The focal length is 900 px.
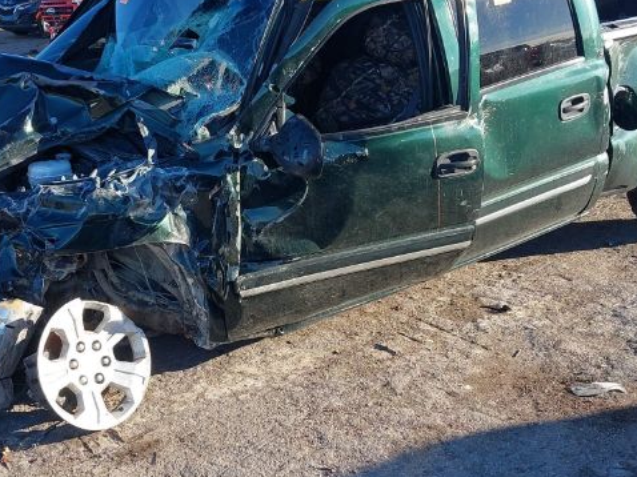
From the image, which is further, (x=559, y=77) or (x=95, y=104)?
(x=559, y=77)

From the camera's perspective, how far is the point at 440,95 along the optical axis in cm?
431

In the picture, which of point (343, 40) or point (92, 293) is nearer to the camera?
point (92, 293)

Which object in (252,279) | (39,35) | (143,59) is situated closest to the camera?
(252,279)

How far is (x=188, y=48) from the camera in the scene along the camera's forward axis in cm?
431

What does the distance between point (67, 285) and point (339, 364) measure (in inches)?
55.5

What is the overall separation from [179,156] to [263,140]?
14.7 inches

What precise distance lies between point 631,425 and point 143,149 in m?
2.39

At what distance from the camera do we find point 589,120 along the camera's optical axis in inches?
197

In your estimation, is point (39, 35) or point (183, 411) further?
point (39, 35)

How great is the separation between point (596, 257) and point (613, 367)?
1.51 meters

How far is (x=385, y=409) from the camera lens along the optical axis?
4.07 metres

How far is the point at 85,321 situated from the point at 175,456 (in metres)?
0.71

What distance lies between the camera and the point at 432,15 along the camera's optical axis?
14.0 feet

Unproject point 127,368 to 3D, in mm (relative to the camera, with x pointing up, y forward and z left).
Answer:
(-569, 3909, 839)

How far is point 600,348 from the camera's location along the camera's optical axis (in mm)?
4640

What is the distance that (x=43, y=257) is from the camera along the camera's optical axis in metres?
3.60

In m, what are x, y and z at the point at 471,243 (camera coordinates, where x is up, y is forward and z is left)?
(-0.02, 4.55, -0.76)

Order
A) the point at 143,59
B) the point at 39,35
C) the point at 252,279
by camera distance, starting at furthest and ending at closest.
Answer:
the point at 39,35, the point at 143,59, the point at 252,279

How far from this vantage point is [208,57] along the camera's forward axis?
4.14 metres

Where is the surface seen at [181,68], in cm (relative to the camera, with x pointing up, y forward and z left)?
(80, 416, 64)

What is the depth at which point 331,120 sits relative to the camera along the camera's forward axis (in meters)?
4.65

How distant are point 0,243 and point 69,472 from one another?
3.22 feet
